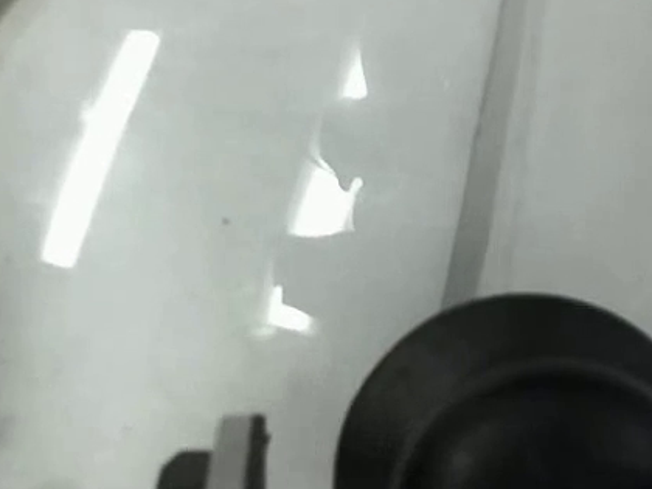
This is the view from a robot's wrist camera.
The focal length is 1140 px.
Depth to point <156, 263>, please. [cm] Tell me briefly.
20.6 cm, roughly.
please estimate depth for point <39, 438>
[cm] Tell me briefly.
The camera is 20.7 cm from point <39, 438>.
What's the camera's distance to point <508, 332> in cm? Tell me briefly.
It's roughly 17.4 cm from the lens.
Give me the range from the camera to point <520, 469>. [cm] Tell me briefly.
It's 16.0 cm away.
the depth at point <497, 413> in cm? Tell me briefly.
Close to 16.1 cm.
